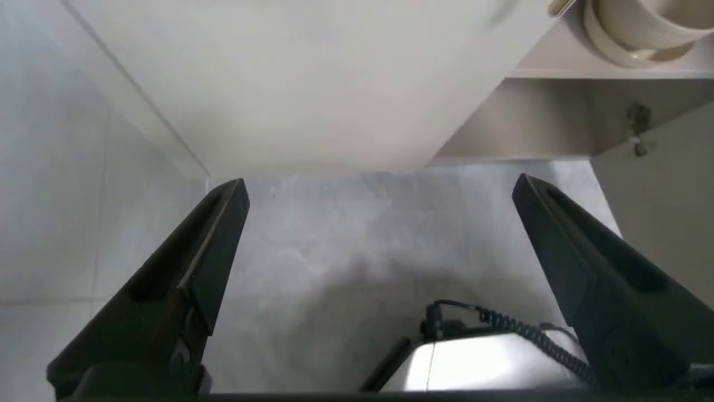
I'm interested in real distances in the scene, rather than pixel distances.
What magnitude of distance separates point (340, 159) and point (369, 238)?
0.231 meters

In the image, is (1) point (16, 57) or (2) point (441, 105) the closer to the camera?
(1) point (16, 57)

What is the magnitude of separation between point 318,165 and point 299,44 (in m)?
0.338

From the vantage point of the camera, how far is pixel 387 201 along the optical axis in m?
0.815

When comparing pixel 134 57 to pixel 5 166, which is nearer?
pixel 5 166

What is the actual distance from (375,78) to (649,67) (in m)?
0.384

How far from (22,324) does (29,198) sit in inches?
3.60

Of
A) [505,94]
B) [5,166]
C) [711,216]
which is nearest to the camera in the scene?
[5,166]

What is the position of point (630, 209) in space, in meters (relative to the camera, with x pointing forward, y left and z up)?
(0.702, -0.537, -0.008)

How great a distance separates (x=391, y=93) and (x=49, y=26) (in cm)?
30.9

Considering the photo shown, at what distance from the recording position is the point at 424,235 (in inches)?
31.80

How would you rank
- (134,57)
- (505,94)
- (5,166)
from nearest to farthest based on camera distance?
(5,166), (134,57), (505,94)

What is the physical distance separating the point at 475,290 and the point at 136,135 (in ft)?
2.274

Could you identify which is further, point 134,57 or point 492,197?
point 492,197

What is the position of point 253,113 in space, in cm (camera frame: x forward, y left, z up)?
(43.8, 12.4, 11.1)

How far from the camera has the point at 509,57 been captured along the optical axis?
37.0 centimetres

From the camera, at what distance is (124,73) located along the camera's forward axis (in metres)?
0.336

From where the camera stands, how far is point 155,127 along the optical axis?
452 mm

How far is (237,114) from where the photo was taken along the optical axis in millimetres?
437

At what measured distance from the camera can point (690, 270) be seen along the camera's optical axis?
62.2 cm

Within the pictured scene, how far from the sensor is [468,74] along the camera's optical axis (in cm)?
39.5

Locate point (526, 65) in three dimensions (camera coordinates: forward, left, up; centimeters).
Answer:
(44.6, -20.9, 17.3)

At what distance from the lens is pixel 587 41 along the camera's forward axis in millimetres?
475
